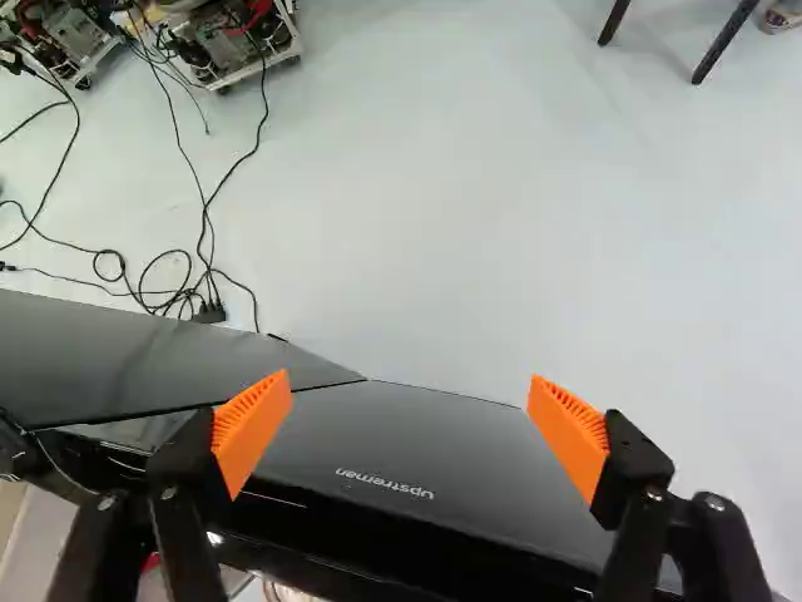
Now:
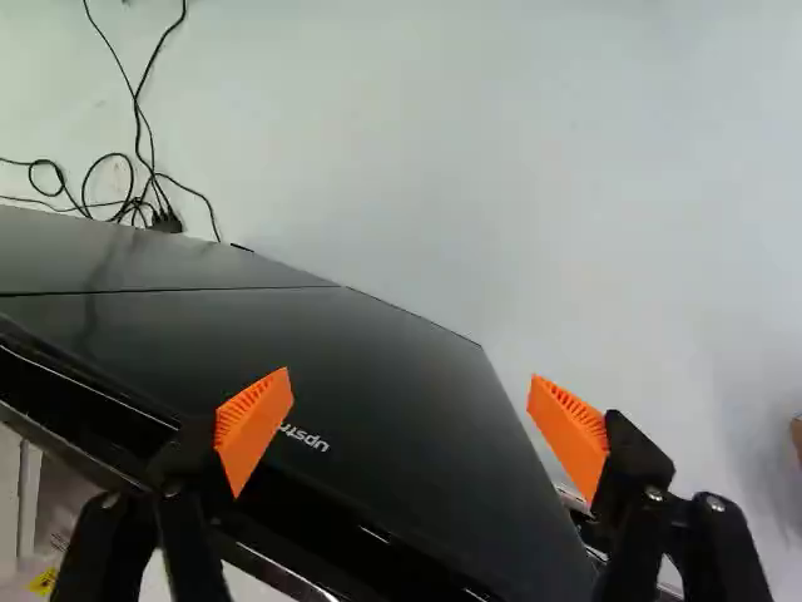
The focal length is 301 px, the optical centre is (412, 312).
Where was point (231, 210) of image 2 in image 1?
[273, 303]
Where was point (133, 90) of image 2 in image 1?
[205, 199]
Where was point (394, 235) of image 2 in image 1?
[423, 332]
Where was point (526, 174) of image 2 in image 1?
[547, 283]
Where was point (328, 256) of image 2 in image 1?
[359, 349]
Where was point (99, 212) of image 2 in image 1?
[151, 299]
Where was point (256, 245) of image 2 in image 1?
[291, 335]
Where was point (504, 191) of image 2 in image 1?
[527, 296]
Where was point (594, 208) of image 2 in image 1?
[615, 315]
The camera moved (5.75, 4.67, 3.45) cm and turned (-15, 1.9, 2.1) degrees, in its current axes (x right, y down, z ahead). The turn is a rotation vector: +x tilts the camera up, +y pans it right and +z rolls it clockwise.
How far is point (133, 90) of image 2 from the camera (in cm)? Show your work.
In image 1: (205, 199)
Lens distortion: too large to triangulate
Depth by eye ≈ 98.7 cm
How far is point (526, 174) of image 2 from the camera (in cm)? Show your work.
In image 1: (547, 283)
Lens distortion: small
Corrected for the turn = (547, 283) rotated by (15, -1.9, -2.1) degrees = (541, 195)
Shift in y = 195 − 174 = 21 px
Pixels from centre = 195 − 312 = -117 px
Depth = (focal length × move down − pixels from centre × move ahead) / shift = (301 × 4.67 − (-117) × 3.45) / 21 = (1405.67 − (-403.65)) / 21 = 1809.32 / 21 = 86.2 cm
